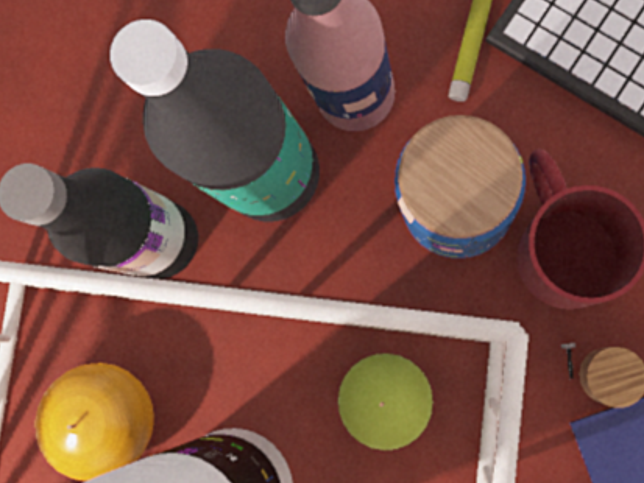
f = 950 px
far object the bottle at <337, 44> vs the tile at <643, 460> = the tile
the spot at <172, 206> camera depth = 668mm
the tile at <643, 460> distance from the bottle at <337, 44> = 354mm
the spot at <624, 362> z-depth = 630mm
front-most of the spot at <540, 187>, the spot at <512, 187> = the spot at <512, 187>
the spot at <395, 53> or the spot at <325, 42> in front = the spot at <325, 42>
camera-to-spot at <551, 260> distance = 677mm
real distance the spot at <624, 362> to the spot at <172, 206> = 325mm
